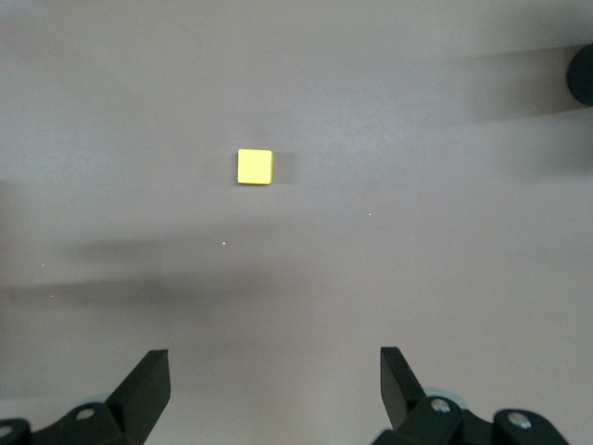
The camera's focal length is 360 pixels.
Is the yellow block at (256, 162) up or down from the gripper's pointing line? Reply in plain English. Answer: For pointing at the yellow block at (256, 162), the required vertical shift in the gripper frame is up.
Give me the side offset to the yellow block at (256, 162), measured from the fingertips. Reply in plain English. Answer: The TCP must translate sideways to align with the yellow block at (256, 162), by 4.8 cm left.
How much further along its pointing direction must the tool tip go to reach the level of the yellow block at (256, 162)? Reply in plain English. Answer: Counting only the direction the gripper points, the yellow block at (256, 162) is ahead of the jaw tips by 37.8 cm.
